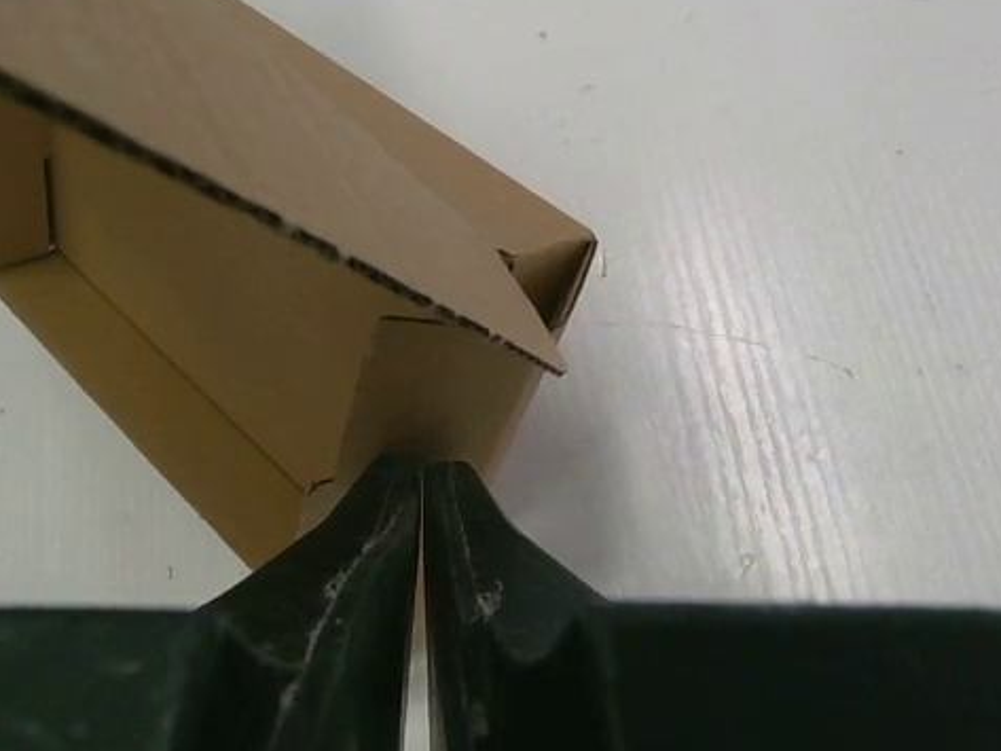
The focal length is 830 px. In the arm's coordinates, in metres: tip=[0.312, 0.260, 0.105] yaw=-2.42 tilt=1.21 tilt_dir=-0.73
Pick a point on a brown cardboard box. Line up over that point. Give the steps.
Brown cardboard box: pixel (290, 284)
Going straight down, the gripper lands at: (418, 476)
Error right in the image ≈ -0.044 m
Error up in the image ≈ 0.056 m
Image right, in the arm's axes = (cos(yaw), sin(yaw)) = (cos(-2.42), sin(-2.42)) = (-0.751, -0.661)
Image up, in the arm's axes = (-sin(yaw), cos(yaw)) = (0.661, -0.751)
Move = error right × image right + error up × image up = -0.044 × (-0.751, -0.661) + 0.056 × (0.661, -0.751) = (0.070, -0.013) m
Goal = tip + move = (0.312, 0.260) + (0.070, -0.013) = (0.382, 0.247) m
Distance to move = √(0.070² + (-0.013)²) = 0.071 m
Lined up already (within 0.02 m)? 0.071 ≥ 0.02, so no
